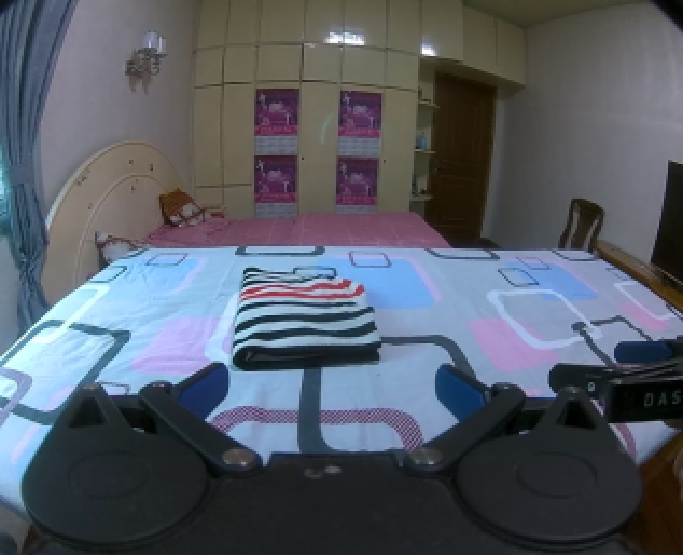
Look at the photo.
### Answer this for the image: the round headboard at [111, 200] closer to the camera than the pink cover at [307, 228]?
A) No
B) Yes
B)

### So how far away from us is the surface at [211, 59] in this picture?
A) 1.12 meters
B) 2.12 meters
B)

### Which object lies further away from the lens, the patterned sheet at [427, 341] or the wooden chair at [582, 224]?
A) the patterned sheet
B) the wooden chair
B)

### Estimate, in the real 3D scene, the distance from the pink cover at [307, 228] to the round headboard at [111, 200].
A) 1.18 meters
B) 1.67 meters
A)

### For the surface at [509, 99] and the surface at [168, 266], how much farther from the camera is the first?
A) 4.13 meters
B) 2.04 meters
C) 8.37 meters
B)

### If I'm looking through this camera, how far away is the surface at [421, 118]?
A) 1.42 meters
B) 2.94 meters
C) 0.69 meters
B)

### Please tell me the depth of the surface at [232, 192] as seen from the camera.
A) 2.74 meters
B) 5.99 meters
A)

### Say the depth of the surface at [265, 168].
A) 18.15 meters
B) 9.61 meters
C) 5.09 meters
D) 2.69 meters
D)

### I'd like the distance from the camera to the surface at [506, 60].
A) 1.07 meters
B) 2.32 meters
B)

